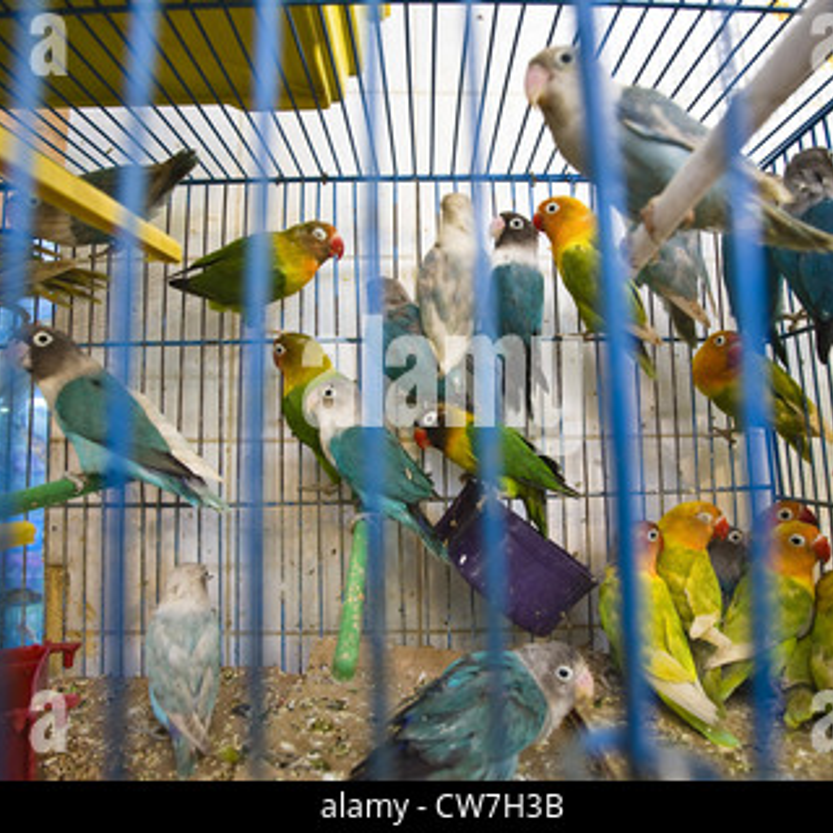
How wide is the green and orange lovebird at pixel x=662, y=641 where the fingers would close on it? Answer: About 43mm across.
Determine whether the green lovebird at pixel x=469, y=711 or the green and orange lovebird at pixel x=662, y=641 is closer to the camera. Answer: The green lovebird is nearer the lens.
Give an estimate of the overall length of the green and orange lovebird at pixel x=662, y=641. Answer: Around 130mm, longest side.
